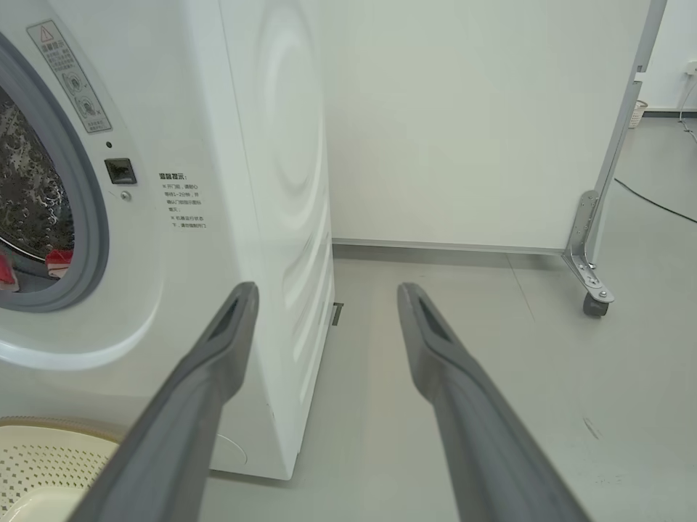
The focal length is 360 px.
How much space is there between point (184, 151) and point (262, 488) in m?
0.493

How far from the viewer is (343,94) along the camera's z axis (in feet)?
2.716

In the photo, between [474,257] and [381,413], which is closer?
[381,413]

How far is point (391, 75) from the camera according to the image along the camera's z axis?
80.3cm

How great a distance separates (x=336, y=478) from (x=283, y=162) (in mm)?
466

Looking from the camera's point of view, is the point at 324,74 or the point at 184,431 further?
the point at 324,74

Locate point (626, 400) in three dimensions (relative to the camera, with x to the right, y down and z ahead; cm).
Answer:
(49.0, 24.8, 64.9)

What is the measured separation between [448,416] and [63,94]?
1.135ft

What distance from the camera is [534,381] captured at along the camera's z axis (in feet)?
2.262

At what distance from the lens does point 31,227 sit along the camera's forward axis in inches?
16.81

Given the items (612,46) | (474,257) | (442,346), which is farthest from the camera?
(474,257)

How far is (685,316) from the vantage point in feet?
2.784

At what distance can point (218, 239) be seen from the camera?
29.0 centimetres

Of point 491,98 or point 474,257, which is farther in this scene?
point 474,257

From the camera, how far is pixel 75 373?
401mm

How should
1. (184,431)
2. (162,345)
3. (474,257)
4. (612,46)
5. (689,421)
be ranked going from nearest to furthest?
(184,431), (162,345), (689,421), (612,46), (474,257)

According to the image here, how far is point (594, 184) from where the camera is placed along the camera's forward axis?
87.8 cm

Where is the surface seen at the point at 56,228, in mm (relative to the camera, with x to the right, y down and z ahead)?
(-377, -44, 420)

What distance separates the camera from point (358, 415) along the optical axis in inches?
24.48

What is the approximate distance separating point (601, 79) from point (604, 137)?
0.120 metres

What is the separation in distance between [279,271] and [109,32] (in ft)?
0.865

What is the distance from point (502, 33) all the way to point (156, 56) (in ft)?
2.437

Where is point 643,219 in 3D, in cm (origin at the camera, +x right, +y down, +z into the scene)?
(101.6, -14.2, 132.3)
